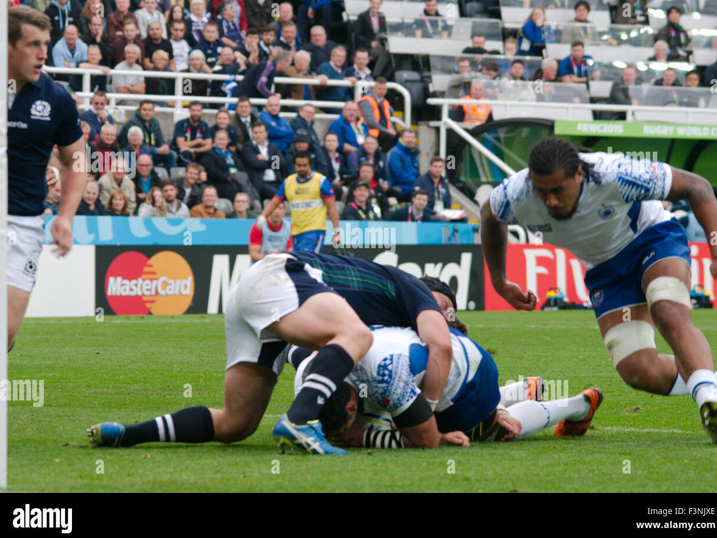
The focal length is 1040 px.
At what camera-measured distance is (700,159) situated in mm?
22017

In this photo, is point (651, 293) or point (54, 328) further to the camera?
point (54, 328)

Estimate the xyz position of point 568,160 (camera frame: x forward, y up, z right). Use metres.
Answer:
(5.51, 0.58, 1.12)

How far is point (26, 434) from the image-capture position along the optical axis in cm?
549

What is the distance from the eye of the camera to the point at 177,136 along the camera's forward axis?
17.1 metres

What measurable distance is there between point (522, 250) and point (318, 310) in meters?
12.8

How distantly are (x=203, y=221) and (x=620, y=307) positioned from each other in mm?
10237

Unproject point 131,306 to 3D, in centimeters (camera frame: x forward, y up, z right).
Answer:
(1500, -54, -327)

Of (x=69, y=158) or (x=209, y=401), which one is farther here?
(x=209, y=401)

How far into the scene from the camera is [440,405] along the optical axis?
5433 mm

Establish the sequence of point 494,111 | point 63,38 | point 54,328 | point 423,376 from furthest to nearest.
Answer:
point 494,111 > point 63,38 > point 54,328 > point 423,376

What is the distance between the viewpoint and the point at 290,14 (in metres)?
19.7

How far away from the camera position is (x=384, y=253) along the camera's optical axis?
16.3 m

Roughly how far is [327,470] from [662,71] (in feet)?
65.9

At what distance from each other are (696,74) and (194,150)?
11.5 meters

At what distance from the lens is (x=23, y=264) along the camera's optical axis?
18.2 ft

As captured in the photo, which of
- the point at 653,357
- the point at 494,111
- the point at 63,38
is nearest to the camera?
the point at 653,357

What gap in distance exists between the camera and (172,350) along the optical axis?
10521 millimetres

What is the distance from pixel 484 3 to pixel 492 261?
18082 mm

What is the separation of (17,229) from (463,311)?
12032 mm

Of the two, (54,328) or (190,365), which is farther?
(54,328)

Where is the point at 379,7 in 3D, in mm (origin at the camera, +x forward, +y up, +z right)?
(21264, 5375, 433)

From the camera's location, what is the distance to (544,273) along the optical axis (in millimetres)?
17562
